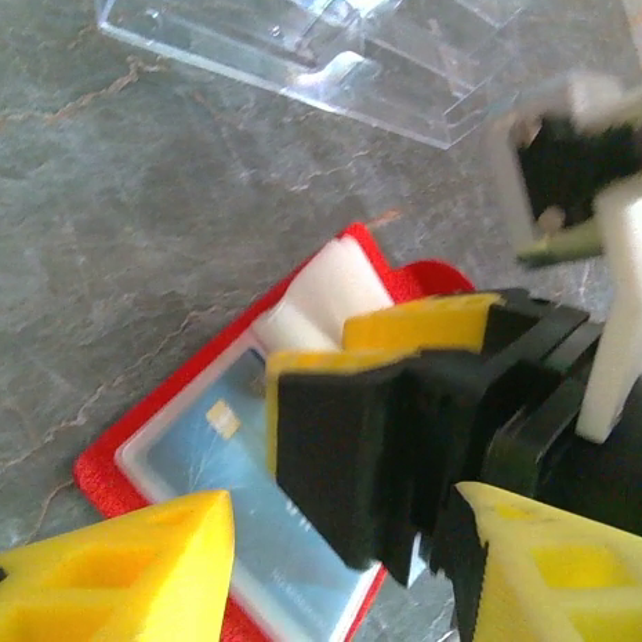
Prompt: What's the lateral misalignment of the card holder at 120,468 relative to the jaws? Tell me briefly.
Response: Looks like 6.4 cm left.

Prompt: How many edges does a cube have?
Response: Twelve edges

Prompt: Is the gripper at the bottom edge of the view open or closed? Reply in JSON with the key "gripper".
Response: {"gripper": "open"}

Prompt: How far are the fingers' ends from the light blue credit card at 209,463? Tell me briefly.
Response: About 8.9 cm.

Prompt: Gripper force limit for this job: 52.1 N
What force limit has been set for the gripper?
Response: The gripper force limit is 52.1 N.

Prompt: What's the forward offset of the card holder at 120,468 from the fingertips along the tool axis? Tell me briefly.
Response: Looks like 5.1 cm.

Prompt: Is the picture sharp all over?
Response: No, it's somewhat soft and grainy, with the white and black part at the upper right especially blurry.

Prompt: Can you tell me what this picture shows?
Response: A gripper with yellow fingers is over a grey marbled surface, where a red holder with a blue card lies near a clear plastic tray, while another black and yellow gripper reaches in from the right.

